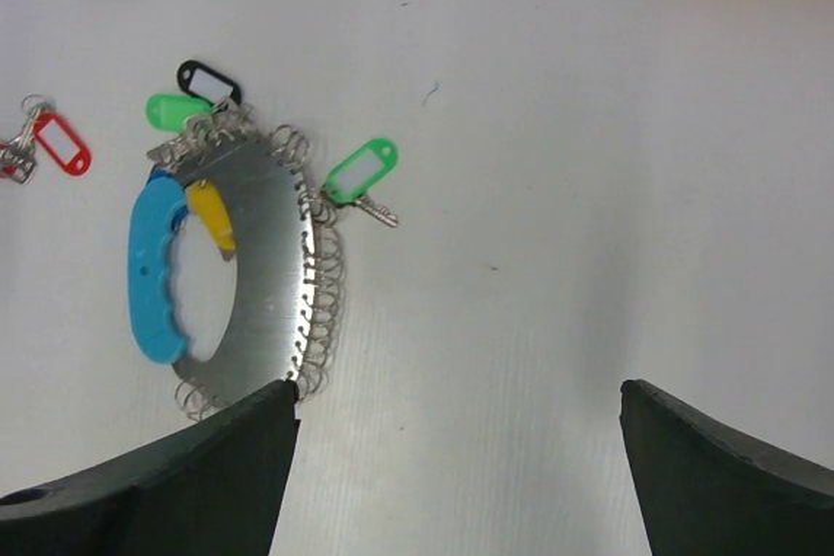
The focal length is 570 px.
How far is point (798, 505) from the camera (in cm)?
7.2
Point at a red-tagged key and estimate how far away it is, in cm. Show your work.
Position in the image: (56, 136)
Edge pixels: (38, 117), (86, 170)
Span in pixels = sqrt((86 - 38)^2 + (170 - 117)^2) = 72 px
Real span: about 4.9 cm
Distance = focal length * real span / span in pixels = 570 * 4.9 / 72 = 38.8 cm
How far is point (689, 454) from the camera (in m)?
0.105
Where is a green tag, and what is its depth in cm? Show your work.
Position in the image: (373, 160)
Edge pixels: (329, 197), (394, 142)
Span in pixels = sqrt((394 - 329)^2 + (197 - 142)^2) = 85 px
Real span: about 5.1 cm
Distance = focal length * real span / span in pixels = 570 * 5.1 / 85 = 34.2 cm
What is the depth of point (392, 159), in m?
0.338
